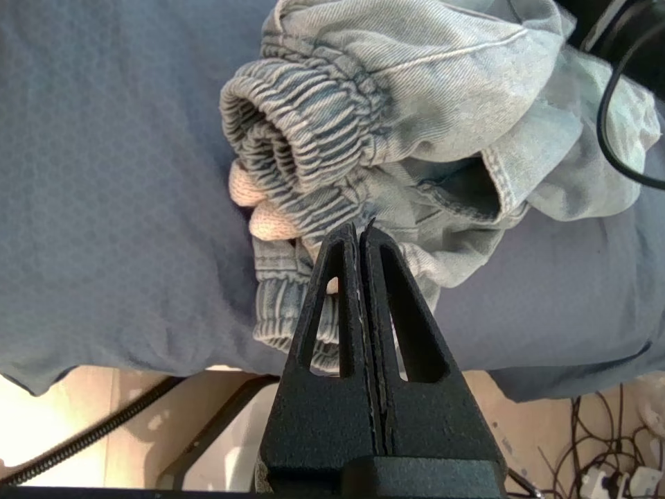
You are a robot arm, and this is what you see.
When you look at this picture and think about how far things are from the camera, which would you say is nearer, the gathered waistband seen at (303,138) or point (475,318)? I'd say the gathered waistband seen at (303,138).
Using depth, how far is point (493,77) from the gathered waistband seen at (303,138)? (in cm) 10cm or so.
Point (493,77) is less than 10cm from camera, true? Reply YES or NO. NO
